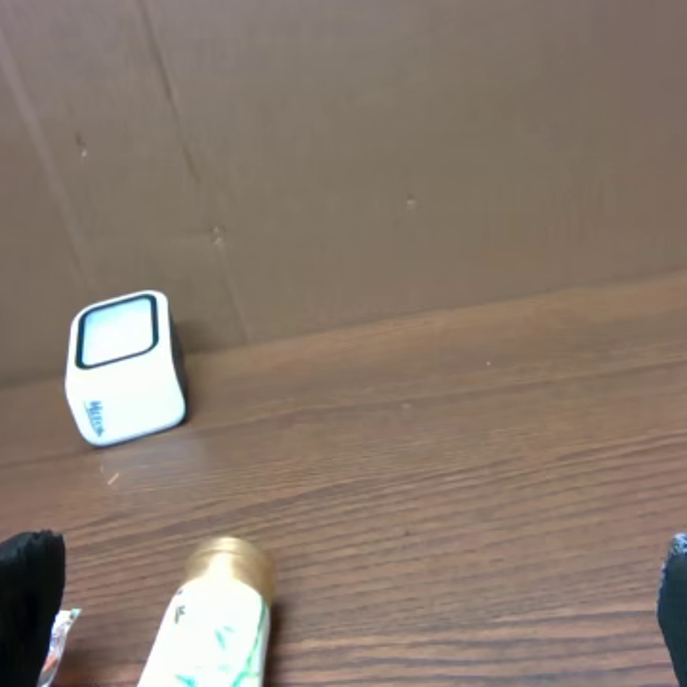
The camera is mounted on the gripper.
Operator: What lateral and vertical jog brings the TCP onto the line toward the tube in centimeters? Use signs: + is right and up.
Robot: -6.4, -15.8
Operator: Distance the end effector must still advance to draw level with the tube in centimeters?
Robot: 11.1
